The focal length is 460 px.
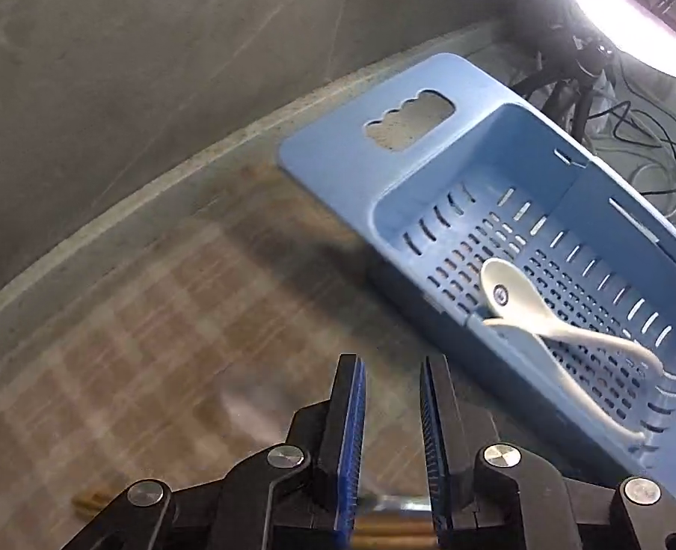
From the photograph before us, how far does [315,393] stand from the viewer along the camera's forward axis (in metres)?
0.23

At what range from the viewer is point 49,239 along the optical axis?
0.27 metres

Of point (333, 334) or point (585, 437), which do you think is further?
point (333, 334)

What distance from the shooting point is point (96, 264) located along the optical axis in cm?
30.2

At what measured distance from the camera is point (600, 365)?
0.29 metres

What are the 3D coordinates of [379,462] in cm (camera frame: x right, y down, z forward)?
(1.9, 9.2, 21.3)

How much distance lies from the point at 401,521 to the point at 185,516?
0.15m

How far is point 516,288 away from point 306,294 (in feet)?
0.45

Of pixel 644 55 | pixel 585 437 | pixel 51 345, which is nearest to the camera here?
pixel 585 437

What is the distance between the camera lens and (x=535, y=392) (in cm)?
19.9

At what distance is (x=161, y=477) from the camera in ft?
0.63

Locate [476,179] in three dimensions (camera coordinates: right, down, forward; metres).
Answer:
(0.108, -0.075, 0.342)

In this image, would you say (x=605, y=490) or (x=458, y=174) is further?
(x=458, y=174)

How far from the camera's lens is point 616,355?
293 mm

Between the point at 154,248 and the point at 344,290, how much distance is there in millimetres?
113

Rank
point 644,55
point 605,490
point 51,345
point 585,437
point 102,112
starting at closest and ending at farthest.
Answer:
point 605,490, point 585,437, point 51,345, point 102,112, point 644,55

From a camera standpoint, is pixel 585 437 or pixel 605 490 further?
pixel 585 437

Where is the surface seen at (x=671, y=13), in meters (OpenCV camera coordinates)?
(0.237, -0.188, 0.227)

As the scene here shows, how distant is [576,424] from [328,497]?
0.17 meters

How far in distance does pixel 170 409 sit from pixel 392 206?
0.16m

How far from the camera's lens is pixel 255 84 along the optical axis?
331mm

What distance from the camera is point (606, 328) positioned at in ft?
0.99

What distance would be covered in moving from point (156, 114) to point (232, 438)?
0.21m
